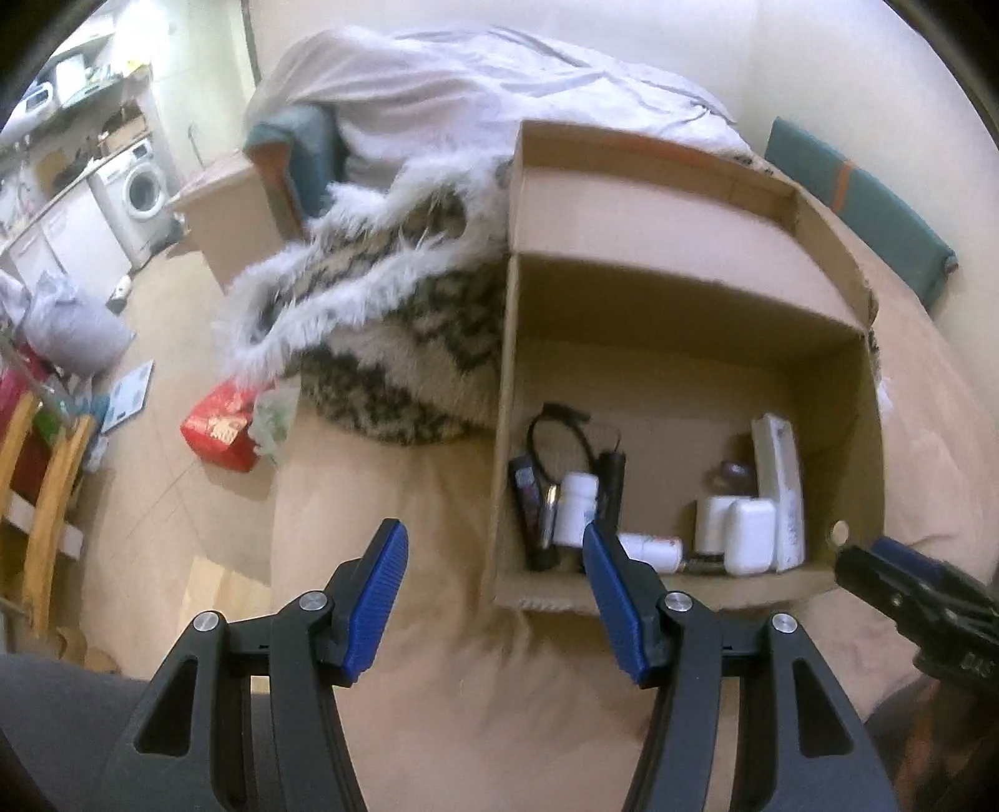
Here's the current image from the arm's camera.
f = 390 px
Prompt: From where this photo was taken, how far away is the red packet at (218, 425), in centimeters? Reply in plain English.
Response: The red packet at (218, 425) lies at roughly 74 centimeters from the camera.

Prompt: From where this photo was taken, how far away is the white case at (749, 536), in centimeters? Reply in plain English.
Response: The white case at (749, 536) lies at roughly 21 centimeters from the camera.

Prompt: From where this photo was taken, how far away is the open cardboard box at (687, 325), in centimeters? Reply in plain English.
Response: The open cardboard box at (687, 325) lies at roughly 24 centimeters from the camera.

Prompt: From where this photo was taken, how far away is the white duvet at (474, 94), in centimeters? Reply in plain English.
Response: The white duvet at (474, 94) lies at roughly 36 centimeters from the camera.

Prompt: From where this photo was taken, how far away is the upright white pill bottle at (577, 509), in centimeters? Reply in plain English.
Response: The upright white pill bottle at (577, 509) lies at roughly 24 centimeters from the camera.

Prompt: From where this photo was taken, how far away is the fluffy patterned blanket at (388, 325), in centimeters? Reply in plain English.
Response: The fluffy patterned blanket at (388, 325) lies at roughly 27 centimeters from the camera.

